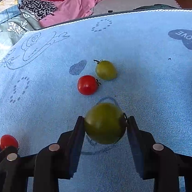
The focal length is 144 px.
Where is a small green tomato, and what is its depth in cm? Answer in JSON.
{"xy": [106, 70], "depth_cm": 20.2}
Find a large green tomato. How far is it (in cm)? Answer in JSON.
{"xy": [105, 123], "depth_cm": 10.5}
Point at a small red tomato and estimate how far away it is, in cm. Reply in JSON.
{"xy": [87, 84], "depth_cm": 19.4}
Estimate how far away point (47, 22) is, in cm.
97.4
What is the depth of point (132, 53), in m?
0.242
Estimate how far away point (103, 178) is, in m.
0.127
